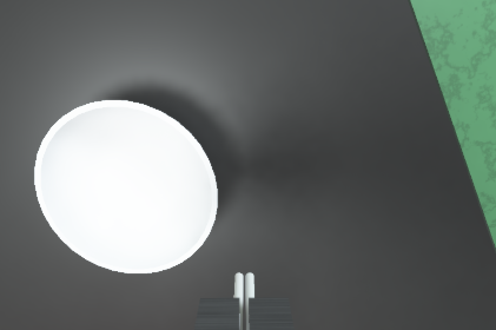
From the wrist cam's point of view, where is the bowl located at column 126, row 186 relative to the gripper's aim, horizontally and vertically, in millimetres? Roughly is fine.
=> Roughly 73 mm left and 16 mm up.
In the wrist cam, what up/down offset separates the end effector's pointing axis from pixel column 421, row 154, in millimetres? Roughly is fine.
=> A correction of 35 mm up.
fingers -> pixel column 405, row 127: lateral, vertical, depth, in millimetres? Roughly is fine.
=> It's 93 mm right, 51 mm up and 85 mm forward.
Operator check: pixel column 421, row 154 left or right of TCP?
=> Right!
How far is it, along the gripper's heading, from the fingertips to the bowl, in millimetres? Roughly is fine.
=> 83 mm from the fingertips.
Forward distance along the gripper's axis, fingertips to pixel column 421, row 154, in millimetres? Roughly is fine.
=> Pixel column 421, row 154 is 84 mm ahead.
